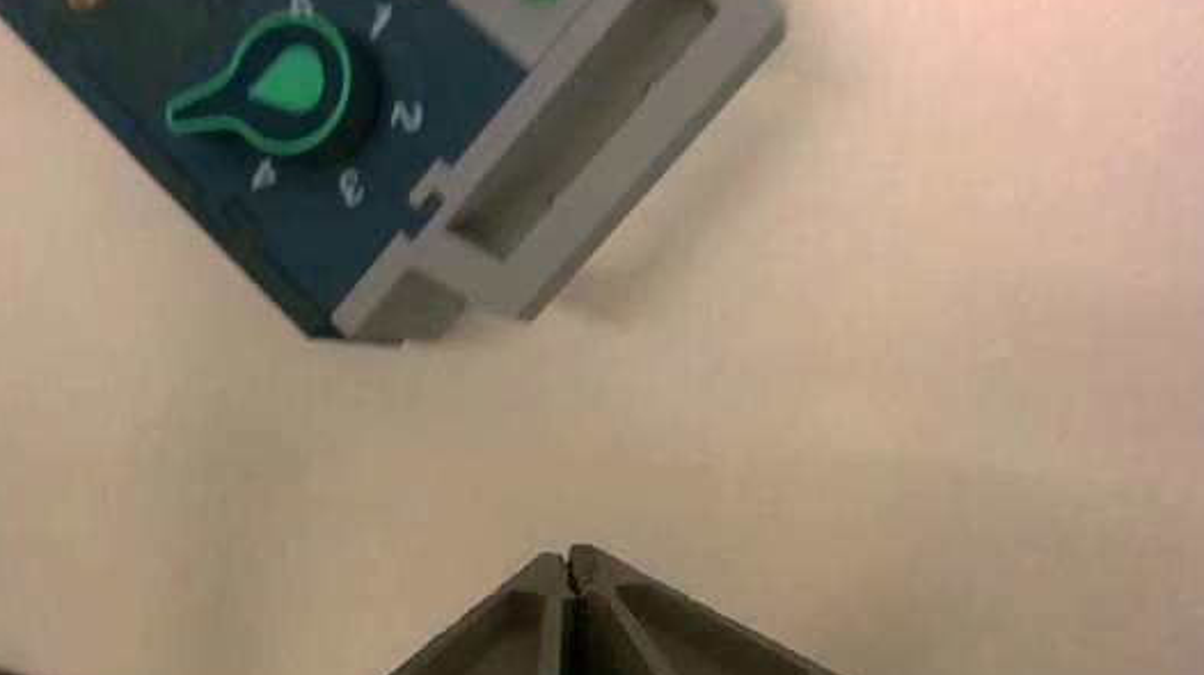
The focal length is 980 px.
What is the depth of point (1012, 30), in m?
0.322
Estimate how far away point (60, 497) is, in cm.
46.0
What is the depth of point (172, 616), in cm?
44.2
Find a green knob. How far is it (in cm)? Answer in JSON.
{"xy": [287, 101], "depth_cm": 29.6}
